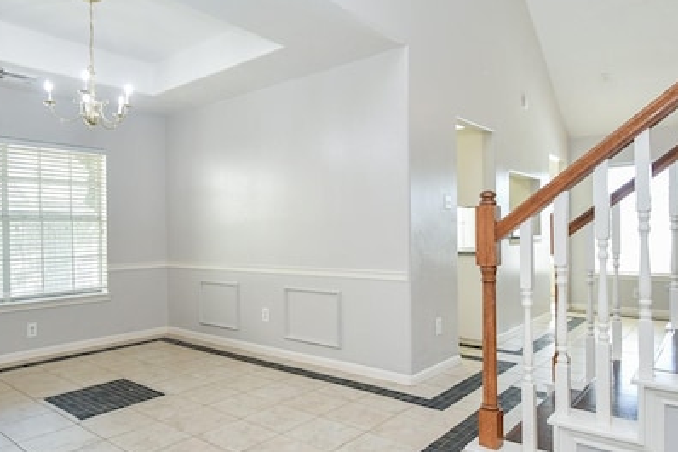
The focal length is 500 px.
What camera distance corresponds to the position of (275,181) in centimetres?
450

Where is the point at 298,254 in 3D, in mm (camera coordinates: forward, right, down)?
(4338, -363, 252)

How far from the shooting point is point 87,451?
2601 mm

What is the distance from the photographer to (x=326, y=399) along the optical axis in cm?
342

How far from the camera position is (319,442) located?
2746 mm

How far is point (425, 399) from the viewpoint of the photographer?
3442mm

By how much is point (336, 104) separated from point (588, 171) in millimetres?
2501

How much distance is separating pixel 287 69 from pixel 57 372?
3146 mm

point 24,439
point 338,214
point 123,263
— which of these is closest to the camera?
point 24,439

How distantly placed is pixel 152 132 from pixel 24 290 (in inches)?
82.4

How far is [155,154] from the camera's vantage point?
545 cm

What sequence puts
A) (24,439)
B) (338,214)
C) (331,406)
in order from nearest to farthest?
(24,439) < (331,406) < (338,214)

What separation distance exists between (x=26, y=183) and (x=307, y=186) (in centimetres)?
264

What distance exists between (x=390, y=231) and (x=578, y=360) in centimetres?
191

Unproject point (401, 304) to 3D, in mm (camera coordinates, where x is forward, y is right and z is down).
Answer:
(3762, 446, 581)

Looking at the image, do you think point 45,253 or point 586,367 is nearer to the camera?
point 586,367

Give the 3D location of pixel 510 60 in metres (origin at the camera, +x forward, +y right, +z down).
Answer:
(5.42, 1.78, -1.74)

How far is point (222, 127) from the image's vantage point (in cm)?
496

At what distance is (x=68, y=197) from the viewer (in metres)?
4.76

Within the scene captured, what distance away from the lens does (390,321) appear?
380 centimetres

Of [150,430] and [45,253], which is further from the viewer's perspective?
[45,253]

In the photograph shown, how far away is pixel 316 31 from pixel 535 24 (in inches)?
146

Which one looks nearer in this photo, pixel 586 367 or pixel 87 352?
pixel 586 367
